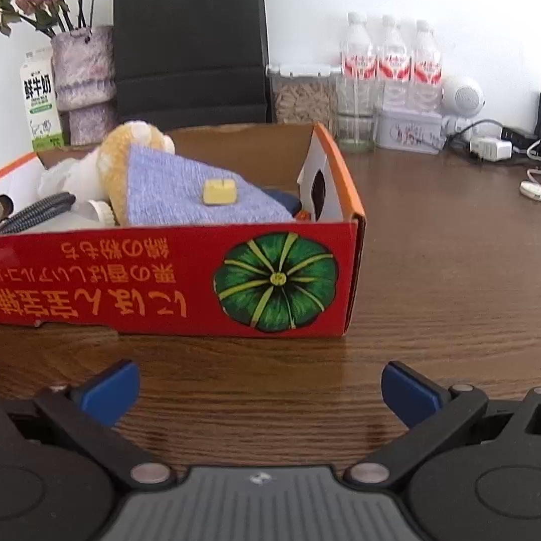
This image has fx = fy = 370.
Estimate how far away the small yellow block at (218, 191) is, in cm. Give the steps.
Real size ≈ 2.2 cm
Endpoints: (202, 192), (236, 191)
Apparent size = √((236 − 202)² + (192 − 191)²) = 34 px
Distance = focal length × real size / apparent size = 370 × 2.2 / 34 = 23.9 cm
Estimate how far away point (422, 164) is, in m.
0.47
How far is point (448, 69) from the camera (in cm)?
55.5
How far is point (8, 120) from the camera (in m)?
0.68
